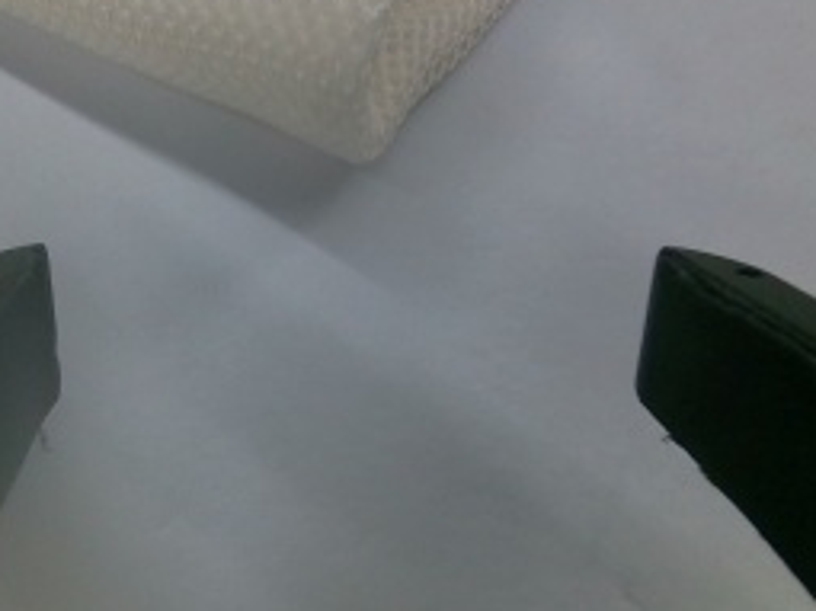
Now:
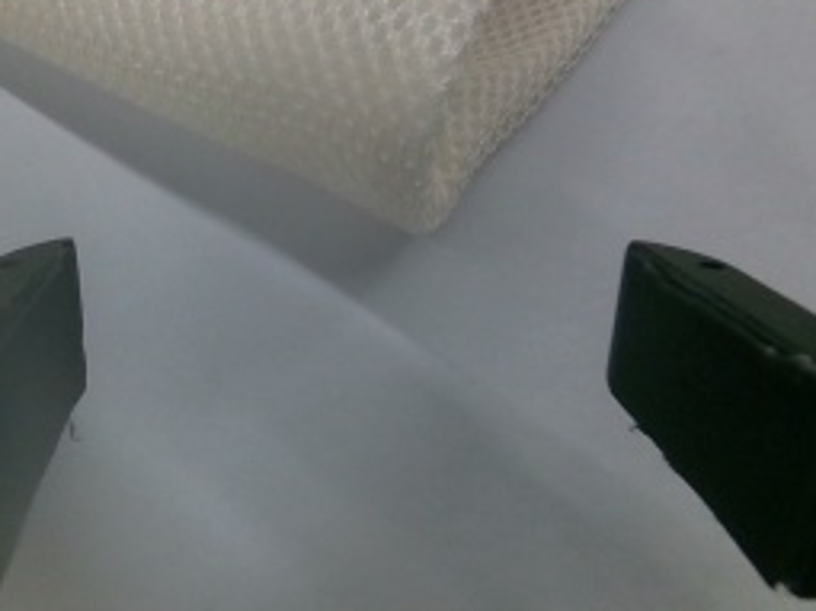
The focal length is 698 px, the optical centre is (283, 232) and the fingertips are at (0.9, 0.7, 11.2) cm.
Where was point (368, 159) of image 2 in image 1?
[308, 85]
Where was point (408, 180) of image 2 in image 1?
[346, 105]
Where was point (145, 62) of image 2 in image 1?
out of view
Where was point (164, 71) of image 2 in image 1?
[110, 8]
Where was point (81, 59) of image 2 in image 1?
out of view
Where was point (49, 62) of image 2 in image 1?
out of view
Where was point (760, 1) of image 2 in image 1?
out of view
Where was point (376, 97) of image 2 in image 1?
[314, 25]
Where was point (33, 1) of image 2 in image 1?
out of view
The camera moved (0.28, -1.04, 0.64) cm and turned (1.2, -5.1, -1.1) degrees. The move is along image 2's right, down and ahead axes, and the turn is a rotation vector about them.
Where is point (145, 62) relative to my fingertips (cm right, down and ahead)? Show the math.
In image 1: out of view, so can't triangulate
Depth by eye ≈ 14.3 cm
Right of the camera = (x - centre x) * depth / focal length = (145 - 283) * 14.3 / 698 = -2.8 cm
Down from the camera = (y - centre y) * depth / focal length = (62 - 232) * 14.3 / 698 = -3.5 cm
Offset = (right, down, depth) - fingertips = (-2.8, -3.5, 14.3) - (0.9, 0.7, 11.2) = (-3.7, -4.2, 3.1) cm
Between the fingers? no
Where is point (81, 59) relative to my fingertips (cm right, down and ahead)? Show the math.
In image 1: out of view, so can't triangulate
Depth by eye ≈ 15.3 cm
Right of the camera = (x - centre x) * depth / focal length = (81 - 283) * 15.3 / 698 = -4.4 cm
Down from the camera = (y - centre y) * depth / focal length = (59 - 232) * 15.3 / 698 = -3.8 cm
Offset = (right, down, depth) - fingertips = (-4.4, -3.8, 15.3) - (0.9, 0.7, 11.2) = (-5.3, -4.5, 4.1) cm
Between the fingers? no
